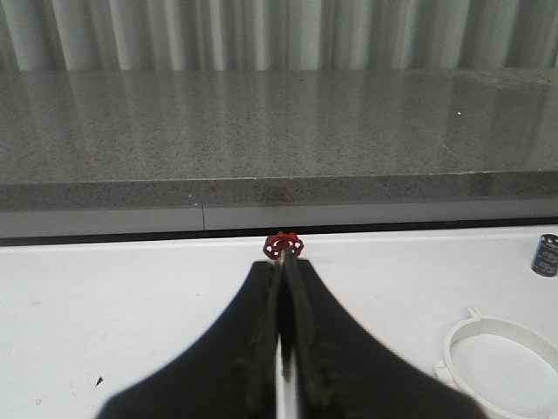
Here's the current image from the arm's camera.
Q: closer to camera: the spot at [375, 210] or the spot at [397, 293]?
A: the spot at [397, 293]
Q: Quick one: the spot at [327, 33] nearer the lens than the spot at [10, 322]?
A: no
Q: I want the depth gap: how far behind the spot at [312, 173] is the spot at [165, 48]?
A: 17.3 inches
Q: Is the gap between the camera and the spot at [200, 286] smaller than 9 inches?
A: no
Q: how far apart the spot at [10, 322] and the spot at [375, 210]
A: 18.4 inches
